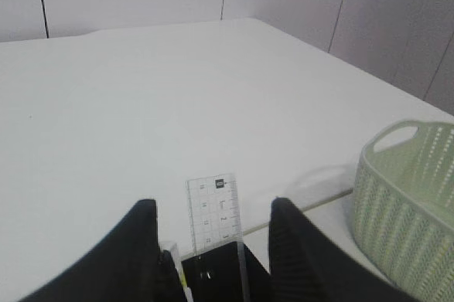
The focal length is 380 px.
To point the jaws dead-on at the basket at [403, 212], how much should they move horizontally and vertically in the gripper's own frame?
right by 141 mm, then down by 88 mm
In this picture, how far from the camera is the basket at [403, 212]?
282 mm
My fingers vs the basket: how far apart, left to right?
right by 141 mm
